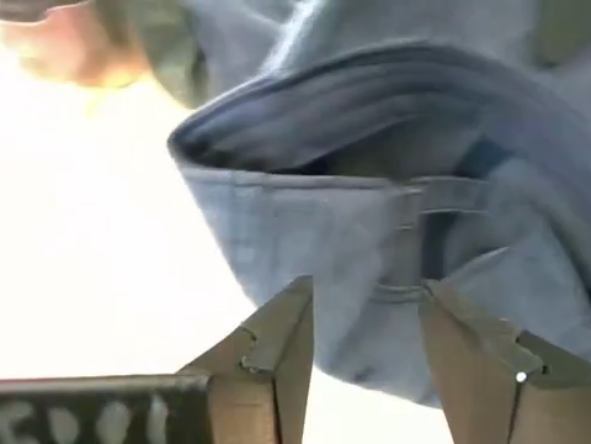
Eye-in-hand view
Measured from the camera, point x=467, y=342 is 7.4 centimetres away.
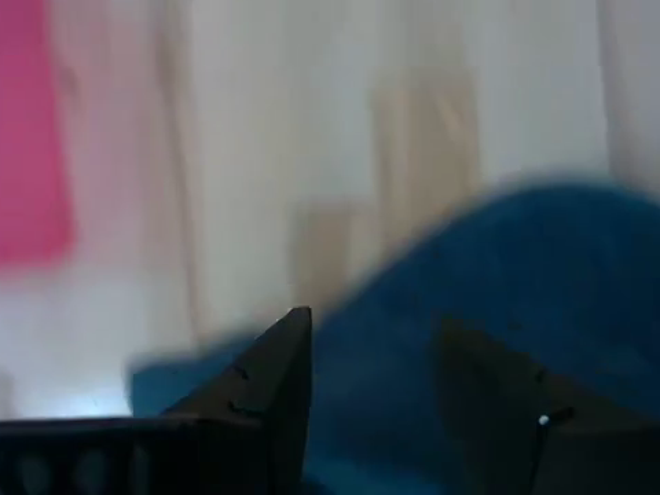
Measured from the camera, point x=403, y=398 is 17.2 centimetres away.
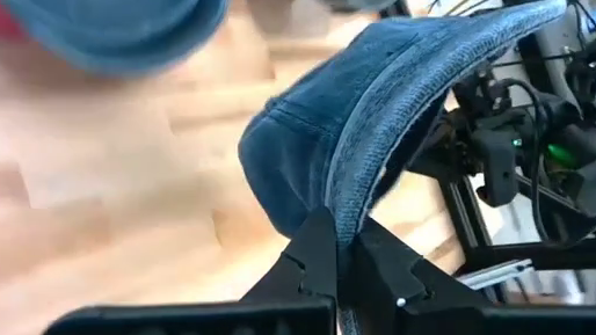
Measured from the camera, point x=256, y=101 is 45.3 centimetres away.
